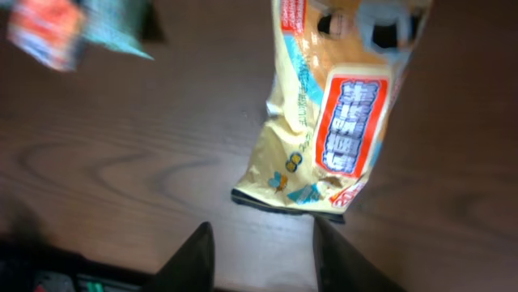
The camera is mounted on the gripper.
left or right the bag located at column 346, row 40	Right
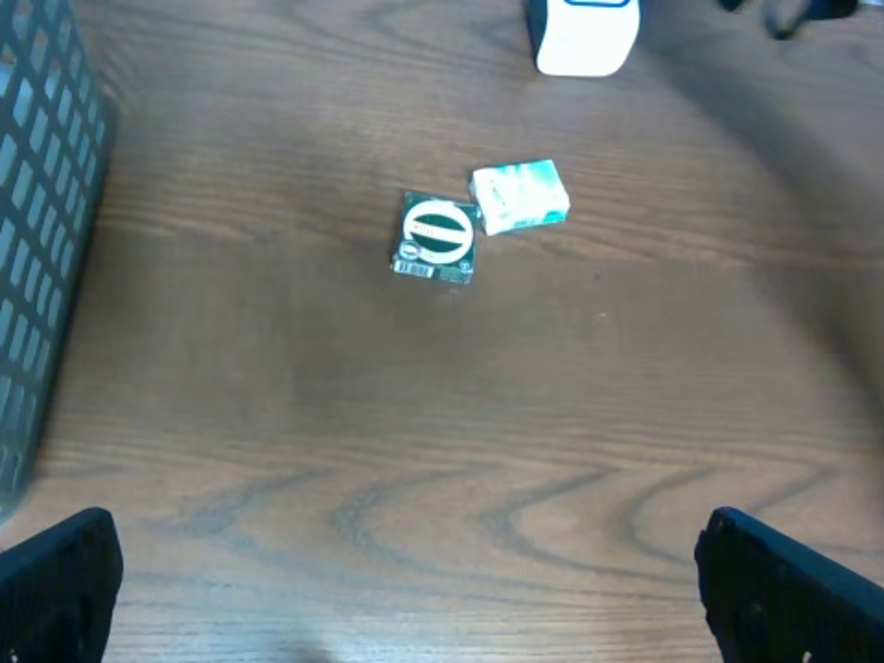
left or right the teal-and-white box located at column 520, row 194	Right
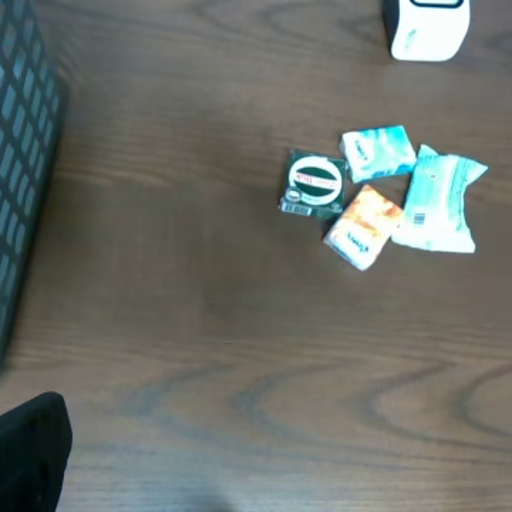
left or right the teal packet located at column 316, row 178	Right
